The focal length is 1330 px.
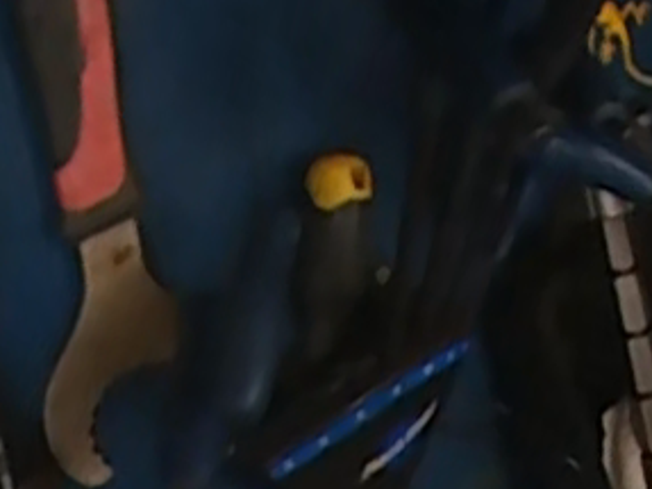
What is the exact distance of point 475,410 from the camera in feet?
2.284

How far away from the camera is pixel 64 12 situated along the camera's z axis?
0.467 metres

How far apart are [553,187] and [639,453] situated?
18.8cm

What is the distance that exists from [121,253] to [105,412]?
64 millimetres

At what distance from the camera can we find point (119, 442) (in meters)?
0.532

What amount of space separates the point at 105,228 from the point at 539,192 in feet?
0.674

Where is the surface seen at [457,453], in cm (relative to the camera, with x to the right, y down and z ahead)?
(7.1, 11.3, 72.0)

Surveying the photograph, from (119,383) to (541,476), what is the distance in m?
0.279

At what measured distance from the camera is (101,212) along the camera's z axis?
49.7cm

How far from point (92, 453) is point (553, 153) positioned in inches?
8.86

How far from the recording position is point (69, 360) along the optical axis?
511 millimetres

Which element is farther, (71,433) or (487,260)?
(487,260)

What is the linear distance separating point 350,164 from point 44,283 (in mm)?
142

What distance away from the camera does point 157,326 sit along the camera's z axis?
533mm

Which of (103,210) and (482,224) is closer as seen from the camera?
(103,210)

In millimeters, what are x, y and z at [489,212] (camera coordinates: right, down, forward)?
(76, -15, 613)

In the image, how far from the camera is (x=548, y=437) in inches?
27.70

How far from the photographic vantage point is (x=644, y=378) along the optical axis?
2.247ft

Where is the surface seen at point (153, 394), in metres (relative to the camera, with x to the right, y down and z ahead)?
(-0.068, 0.059, 0.540)

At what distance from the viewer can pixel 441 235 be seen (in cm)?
59.9
